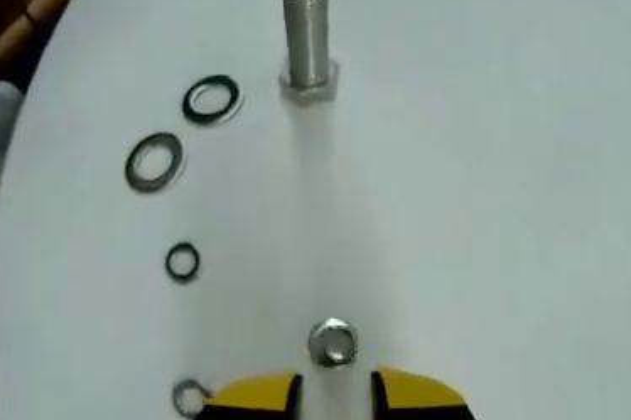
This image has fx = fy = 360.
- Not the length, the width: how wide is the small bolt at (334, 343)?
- I'd say 1.9 cm.
